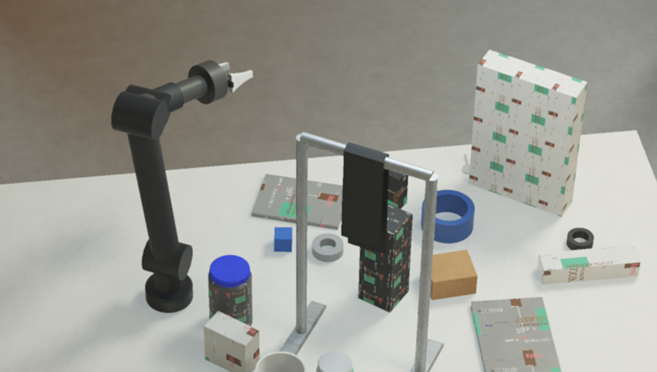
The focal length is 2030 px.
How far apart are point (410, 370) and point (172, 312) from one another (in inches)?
18.00

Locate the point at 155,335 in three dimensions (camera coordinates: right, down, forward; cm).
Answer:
(-31.7, 27.5, 372.3)

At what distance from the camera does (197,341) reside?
3714mm

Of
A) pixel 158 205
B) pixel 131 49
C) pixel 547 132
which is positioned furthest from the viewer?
pixel 131 49

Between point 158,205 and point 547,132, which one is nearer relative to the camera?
point 158,205

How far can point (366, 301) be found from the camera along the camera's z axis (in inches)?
149.29

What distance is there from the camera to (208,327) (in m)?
3.619

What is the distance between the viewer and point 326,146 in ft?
11.116

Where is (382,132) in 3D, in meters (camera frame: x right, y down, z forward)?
(0.135, -0.133, 5.108)

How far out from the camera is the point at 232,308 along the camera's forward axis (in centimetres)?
366.9

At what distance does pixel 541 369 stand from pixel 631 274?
31.5cm

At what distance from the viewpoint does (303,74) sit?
527.9 cm

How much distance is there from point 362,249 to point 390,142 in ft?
4.557

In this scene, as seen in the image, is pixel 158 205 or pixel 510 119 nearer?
pixel 158 205

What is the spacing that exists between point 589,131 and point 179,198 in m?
1.479

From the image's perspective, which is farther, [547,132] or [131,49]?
[131,49]

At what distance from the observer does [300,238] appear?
355.4cm

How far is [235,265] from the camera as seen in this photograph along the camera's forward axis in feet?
12.014

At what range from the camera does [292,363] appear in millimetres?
3596

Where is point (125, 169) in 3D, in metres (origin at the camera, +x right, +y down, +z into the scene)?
(-0.498, -0.041, 4.993)

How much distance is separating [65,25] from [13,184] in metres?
1.458

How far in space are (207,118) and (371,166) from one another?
1820mm

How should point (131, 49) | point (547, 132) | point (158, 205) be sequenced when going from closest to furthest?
1. point (158, 205)
2. point (547, 132)
3. point (131, 49)
